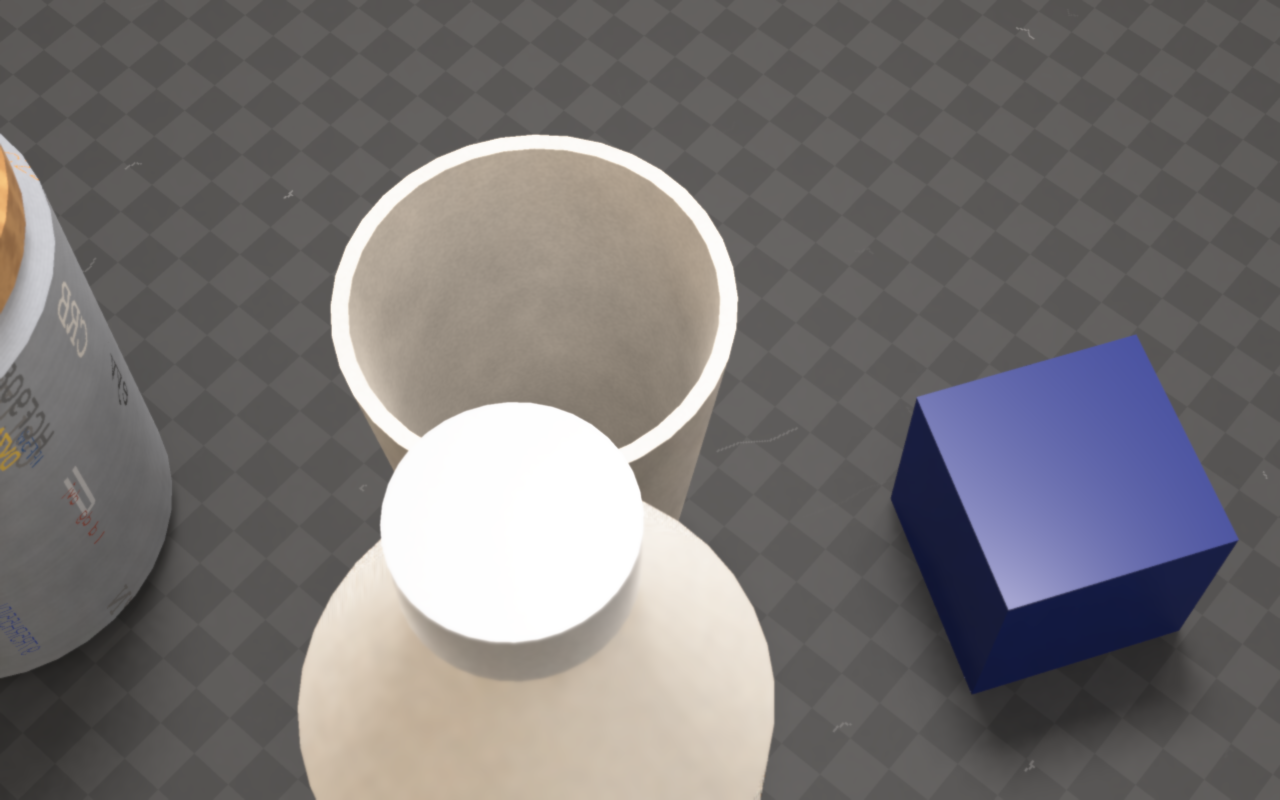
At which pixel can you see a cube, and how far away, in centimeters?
(1057, 513), 39.1 centimeters

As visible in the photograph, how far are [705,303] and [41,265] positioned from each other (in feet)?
0.392

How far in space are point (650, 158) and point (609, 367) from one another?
8.7 cm

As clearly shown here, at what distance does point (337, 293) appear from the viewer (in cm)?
35.3

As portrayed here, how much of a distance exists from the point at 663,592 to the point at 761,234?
0.235 metres

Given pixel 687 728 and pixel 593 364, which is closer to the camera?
pixel 687 728

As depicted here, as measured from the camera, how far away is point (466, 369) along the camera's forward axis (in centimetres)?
41.5

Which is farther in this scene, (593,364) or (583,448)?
(593,364)

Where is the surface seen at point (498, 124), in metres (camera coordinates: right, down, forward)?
(-0.035, -0.069, 0.495)

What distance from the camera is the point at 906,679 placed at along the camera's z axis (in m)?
0.426

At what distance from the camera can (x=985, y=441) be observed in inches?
15.69

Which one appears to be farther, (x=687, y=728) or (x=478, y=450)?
(x=687, y=728)

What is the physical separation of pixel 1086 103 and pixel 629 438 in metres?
0.154

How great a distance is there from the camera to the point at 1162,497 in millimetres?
393

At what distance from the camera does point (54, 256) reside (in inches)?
13.89

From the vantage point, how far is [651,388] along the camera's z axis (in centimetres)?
41.4

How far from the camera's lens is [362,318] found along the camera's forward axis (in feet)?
1.187

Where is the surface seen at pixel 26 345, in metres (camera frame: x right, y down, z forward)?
(-0.107, -0.009, 0.344)
